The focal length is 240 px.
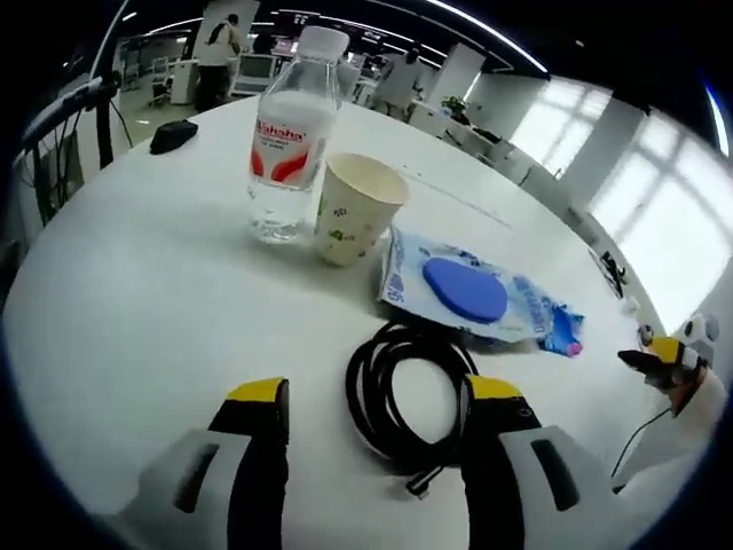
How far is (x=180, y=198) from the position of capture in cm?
19.0

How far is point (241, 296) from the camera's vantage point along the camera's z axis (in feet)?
0.52

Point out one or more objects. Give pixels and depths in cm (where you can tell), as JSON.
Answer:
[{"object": "clear water bottle", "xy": [286, 143]}, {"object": "white table", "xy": [126, 309]}, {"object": "paper cup", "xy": [355, 210], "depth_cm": 16.2}, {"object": "coiled black cable", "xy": [401, 395]}, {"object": "flat wet-wipe pack", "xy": [464, 292], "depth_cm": 23.3}, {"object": "bright blue packet", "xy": [556, 330], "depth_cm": 27.9}]

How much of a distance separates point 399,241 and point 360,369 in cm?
12.8

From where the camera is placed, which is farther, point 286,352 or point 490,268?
point 490,268

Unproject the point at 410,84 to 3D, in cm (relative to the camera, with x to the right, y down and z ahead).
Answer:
(38.4, -203.8, 200.5)

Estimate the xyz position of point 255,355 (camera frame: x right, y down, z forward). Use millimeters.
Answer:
(-77, 53, 137)

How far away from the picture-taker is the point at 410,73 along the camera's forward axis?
1895mm

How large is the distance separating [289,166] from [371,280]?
120 millimetres

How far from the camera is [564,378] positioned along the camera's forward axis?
0.753ft

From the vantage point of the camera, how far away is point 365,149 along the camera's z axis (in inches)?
17.40

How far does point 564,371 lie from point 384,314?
0.907 feet

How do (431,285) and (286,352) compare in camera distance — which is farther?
(431,285)

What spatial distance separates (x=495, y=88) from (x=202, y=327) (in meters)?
6.55

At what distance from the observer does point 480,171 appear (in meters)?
0.74

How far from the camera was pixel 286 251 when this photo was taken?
203 millimetres

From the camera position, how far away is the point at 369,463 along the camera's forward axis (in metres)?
0.12
